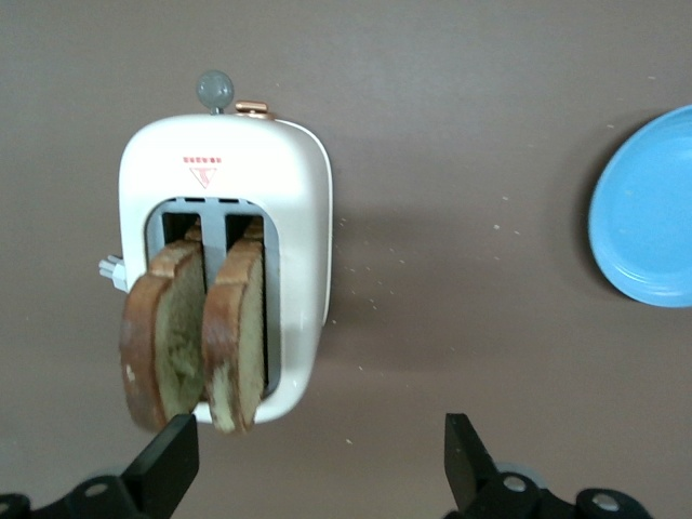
In a left-to-right mirrored copy of this picture, which half holds the white toaster at (221, 205): right or left? -> Right.
If the blue plate at (648, 210) is the target, which direction of camera turn would correct the aim, right or left? -> Right.
Coming at the white toaster at (221, 205) from the side nearest the gripper: is that from the left or right in the image? -> Right.
